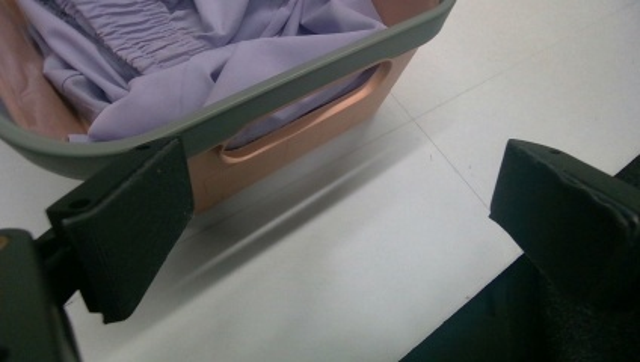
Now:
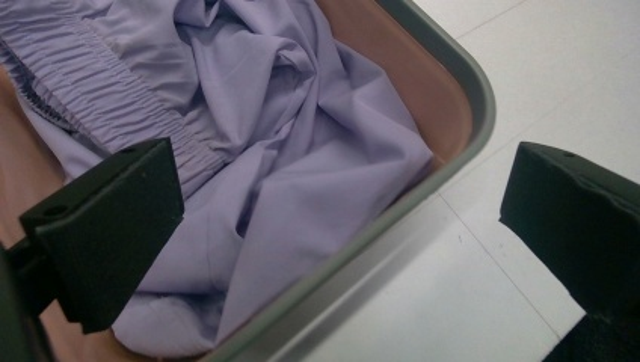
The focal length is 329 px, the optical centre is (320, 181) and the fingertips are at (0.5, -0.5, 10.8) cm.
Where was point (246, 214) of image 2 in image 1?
[221, 67]
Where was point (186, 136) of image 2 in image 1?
[172, 29]
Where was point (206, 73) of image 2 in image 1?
out of view
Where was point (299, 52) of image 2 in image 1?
out of view
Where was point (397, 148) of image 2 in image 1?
[369, 24]
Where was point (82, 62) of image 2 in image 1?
out of view
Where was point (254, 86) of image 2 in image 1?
out of view
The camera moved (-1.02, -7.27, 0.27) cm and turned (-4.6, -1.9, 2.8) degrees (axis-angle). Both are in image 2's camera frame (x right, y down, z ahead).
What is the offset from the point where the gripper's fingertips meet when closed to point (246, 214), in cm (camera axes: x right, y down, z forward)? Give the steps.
In image 1: (221, 67)
Lens distortion: small
Without the rotation = (221, 67) rotated by (4.6, 1.9, -2.8) degrees = (224, 43)
Parallax in y = 43 − 214 = -171 px
Pixels from centre = 43 − 181 = -138 px
Depth = (focal length × move down − pixels from centre × move ahead) ÷ parallax = (329 × (-7.27) − (-138) × 0.27) ÷ (-171) = (-2391.83 − (-37.26)) ÷ (-171) = -2354.57 ÷ (-171) = 13.8 cm
Right of the camera = (x − centre x) × depth ÷ focal length = (246 − 320) × 13.8 ÷ 329 = -3.1 cm
Down from the camera = (y − centre y) × depth ÷ focal length = (214 − 181) × 13.8 ÷ 329 = 1.4 cm
Offset = (right, down, depth) − fingertips = (-3.1, 1.4, 13.8) − (0.5, -0.5, 10.8) = (-3.6, 1.9, 3.0) cm
Is that point where the fingertips would close? no
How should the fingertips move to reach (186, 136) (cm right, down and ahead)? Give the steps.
In image 1: (172, 29)
Lens distortion: small
Without the rotation = (172, 29) rotated by (4.6, 1.9, -2.8) degrees = (171, 6)
Parallax in y = 6 − 136 = -130 px
Pixels from centre = 6 − 181 = -175 px
Depth = (focal length × move down − pixels from centre × move ahead) ÷ parallax = (329 × (-7.27) − (-175) × 0.27) ÷ (-130) = (-2391.83 − (-47.25)) ÷ (-130) = -2344.58 ÷ (-130) = 18.0 cm
Right of the camera = (x − centre x) × depth ÷ focal length = (186 − 320) × 18.0 ÷ 329 = -7.3 cm
Down from the camera = (y − centre y) × depth ÷ focal length = (136 − 181) × 18.0 ÷ 329 = -2.5 cm
Offset = (right, down, depth) − fingertips = (-7.3, -2.5, 18.0) − (0.5, -0.5, 10.8) = (-7.8, -2.0, 7.2) cm
Is that point where the fingertips would close? no
